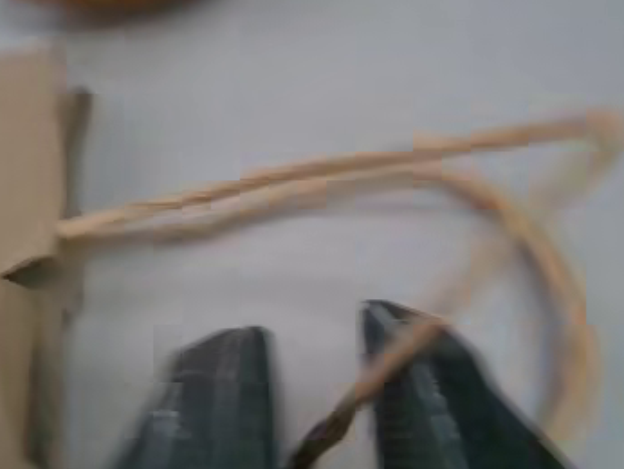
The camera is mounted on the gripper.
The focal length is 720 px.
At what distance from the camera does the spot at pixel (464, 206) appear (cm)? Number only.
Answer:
13.6
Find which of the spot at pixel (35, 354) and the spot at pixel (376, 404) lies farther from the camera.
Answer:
spot at pixel (35, 354)
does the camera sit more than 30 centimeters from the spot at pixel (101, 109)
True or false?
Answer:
false
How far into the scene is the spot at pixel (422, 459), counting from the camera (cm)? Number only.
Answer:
6.9
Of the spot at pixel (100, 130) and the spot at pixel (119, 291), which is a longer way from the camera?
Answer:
spot at pixel (100, 130)
